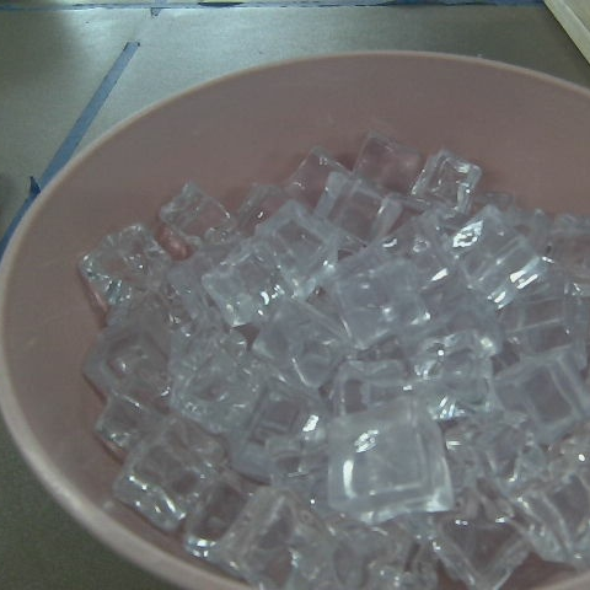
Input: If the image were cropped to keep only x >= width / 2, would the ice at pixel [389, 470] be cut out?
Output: No.
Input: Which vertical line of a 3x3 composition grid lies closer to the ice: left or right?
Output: Right.
